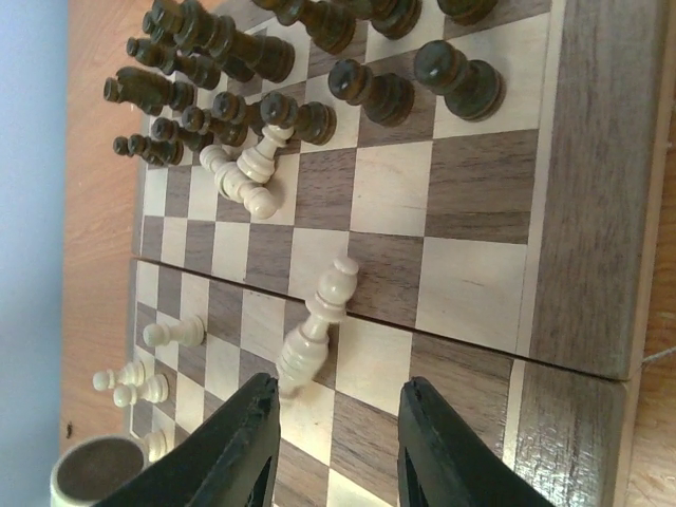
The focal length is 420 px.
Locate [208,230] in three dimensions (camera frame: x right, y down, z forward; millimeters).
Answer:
(-67, -11, 214)

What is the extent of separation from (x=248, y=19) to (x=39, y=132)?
49.5 centimetres

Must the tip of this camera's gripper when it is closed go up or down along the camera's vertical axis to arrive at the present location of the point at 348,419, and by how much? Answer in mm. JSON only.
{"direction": "down", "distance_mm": 27}

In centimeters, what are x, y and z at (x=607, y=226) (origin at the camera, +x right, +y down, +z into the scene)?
(6.2, -0.6, 9.3)

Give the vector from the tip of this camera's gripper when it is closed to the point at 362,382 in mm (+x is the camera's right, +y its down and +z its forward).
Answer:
(7, 12, 46)

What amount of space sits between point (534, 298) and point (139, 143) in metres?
0.210

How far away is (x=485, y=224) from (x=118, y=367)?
0.364m

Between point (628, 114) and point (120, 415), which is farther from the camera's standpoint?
point (120, 415)

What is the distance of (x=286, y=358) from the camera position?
0.507 ft

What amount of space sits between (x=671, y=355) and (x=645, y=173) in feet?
0.162

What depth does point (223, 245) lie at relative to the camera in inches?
8.03

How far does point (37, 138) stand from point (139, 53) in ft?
1.540

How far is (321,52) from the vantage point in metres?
0.161

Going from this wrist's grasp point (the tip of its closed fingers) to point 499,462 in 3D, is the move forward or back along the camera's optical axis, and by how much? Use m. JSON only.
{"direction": "back", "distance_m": 0.038}

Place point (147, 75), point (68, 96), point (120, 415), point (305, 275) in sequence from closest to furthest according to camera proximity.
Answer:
point (305, 275) < point (147, 75) < point (120, 415) < point (68, 96)

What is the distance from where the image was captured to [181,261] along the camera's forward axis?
23.5 centimetres

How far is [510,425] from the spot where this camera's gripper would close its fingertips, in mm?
47

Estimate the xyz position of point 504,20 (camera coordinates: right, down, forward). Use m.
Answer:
(0.045, -0.063, 0.111)

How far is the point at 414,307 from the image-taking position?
12.8 cm

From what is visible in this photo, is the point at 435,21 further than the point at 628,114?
Yes

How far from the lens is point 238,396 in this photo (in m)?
0.076

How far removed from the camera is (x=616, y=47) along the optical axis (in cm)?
9.3

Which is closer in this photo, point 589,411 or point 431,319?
point 589,411

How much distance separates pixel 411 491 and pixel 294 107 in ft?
0.386

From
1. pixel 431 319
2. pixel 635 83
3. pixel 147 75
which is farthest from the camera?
pixel 147 75

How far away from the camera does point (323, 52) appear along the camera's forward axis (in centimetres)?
16.0

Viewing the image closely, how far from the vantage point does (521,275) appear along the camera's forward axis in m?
0.106
